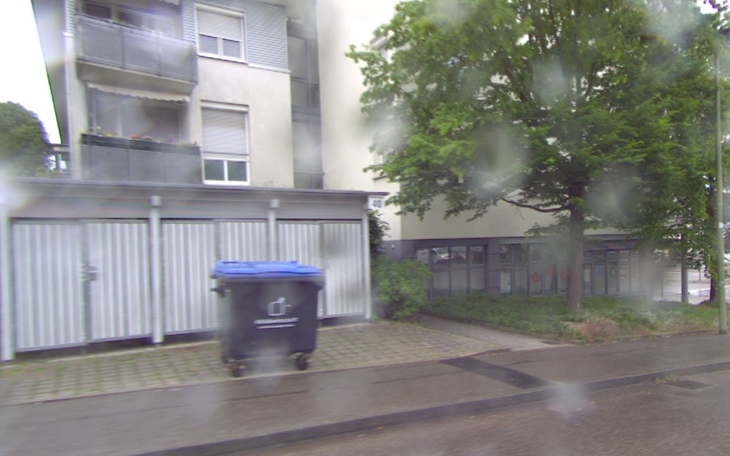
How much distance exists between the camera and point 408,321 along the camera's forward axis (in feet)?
30.2

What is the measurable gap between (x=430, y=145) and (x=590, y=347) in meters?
4.13

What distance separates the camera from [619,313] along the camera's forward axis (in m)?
10.3

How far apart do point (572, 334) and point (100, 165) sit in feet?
37.3

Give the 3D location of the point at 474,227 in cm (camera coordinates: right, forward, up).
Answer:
(325, 1492, 2)

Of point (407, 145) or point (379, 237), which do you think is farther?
point (379, 237)

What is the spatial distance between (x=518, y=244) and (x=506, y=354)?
31.5ft

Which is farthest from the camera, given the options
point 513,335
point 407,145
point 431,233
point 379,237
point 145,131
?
point 145,131

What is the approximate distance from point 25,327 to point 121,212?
184 cm

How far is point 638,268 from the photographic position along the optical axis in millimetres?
18916

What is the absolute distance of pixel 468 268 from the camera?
15.4 m

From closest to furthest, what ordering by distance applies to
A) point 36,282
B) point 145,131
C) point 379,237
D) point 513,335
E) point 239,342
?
point 239,342, point 36,282, point 513,335, point 379,237, point 145,131

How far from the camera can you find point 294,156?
17875mm

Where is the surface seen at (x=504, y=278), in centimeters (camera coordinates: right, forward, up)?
(442, 1567, -153)

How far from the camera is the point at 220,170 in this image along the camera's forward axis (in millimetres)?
15908

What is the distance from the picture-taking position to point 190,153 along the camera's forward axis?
14.3 meters

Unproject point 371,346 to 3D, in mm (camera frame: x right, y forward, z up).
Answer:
(109, 7555, -1705)

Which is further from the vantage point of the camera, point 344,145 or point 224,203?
point 344,145

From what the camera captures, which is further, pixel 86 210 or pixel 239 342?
pixel 86 210

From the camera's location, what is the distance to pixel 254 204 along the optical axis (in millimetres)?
8451

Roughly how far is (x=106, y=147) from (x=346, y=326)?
8018mm

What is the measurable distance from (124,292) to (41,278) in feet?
3.18

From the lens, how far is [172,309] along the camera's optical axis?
7766mm
